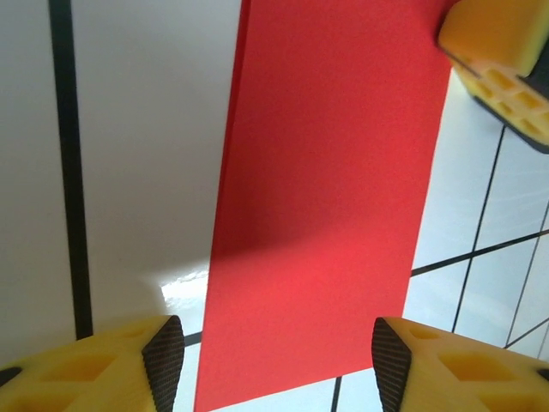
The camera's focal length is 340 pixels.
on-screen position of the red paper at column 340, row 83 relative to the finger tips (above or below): Above.
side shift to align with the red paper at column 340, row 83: 0.8 inches to the right.
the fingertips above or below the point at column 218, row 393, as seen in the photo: Above.
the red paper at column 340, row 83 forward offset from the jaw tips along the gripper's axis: 1.9 inches.
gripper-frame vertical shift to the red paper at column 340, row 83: 2.3 inches up.
